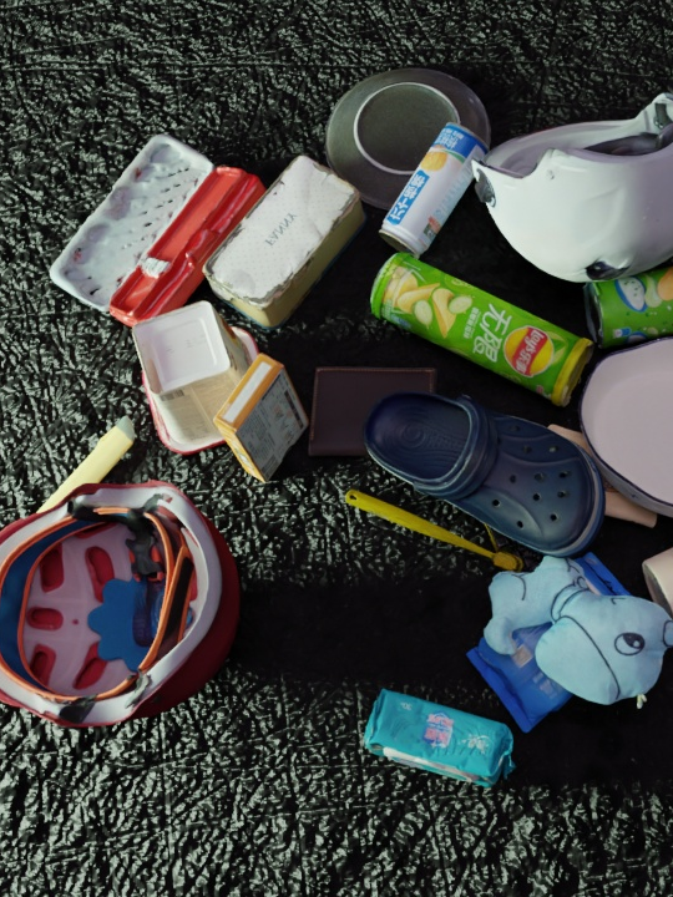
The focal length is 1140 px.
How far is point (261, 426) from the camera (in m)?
1.037
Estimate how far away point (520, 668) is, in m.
1.006
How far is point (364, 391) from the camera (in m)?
1.114
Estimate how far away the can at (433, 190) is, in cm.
116.9
